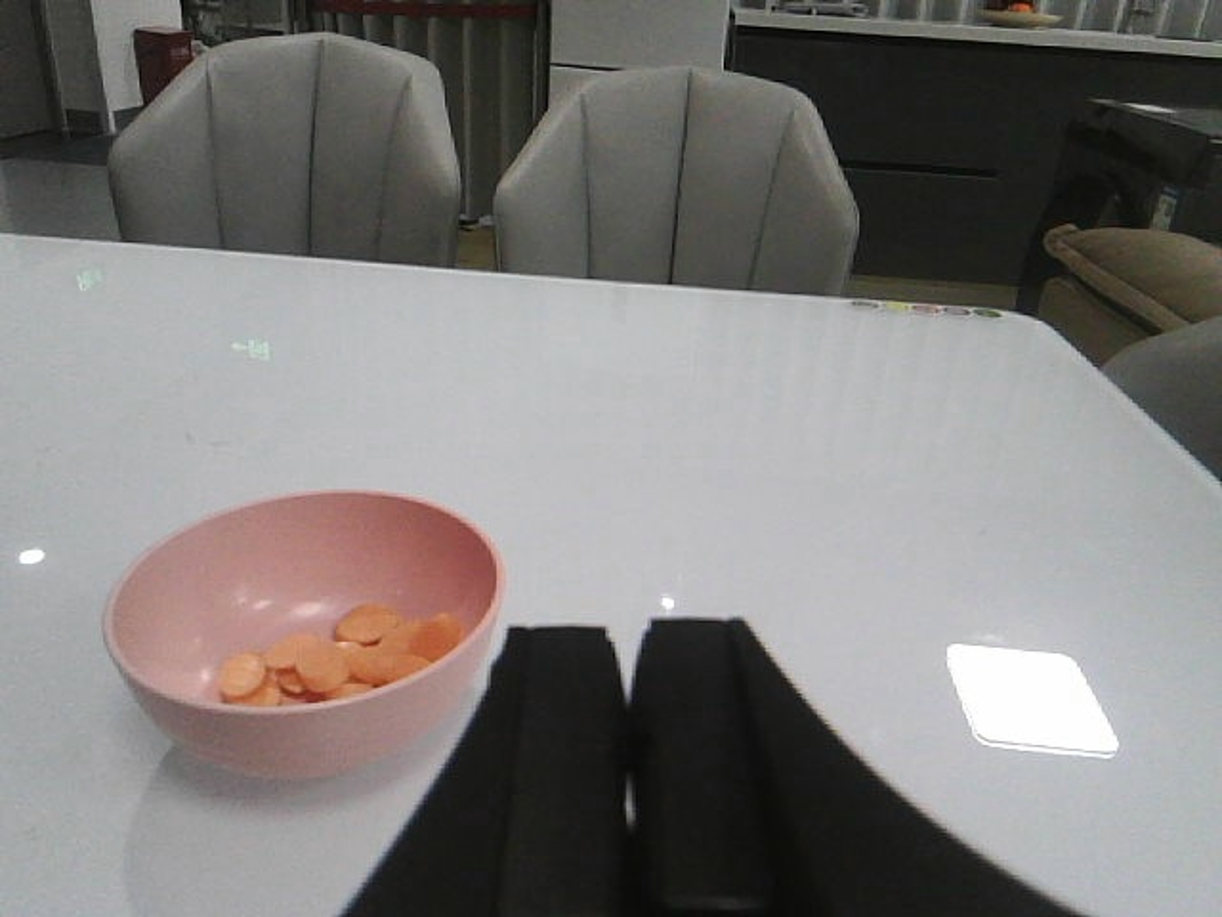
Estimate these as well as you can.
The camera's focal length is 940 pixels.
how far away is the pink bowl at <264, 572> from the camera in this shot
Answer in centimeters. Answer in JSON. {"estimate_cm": 37.8}
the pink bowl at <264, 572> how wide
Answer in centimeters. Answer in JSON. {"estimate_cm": 12.5}
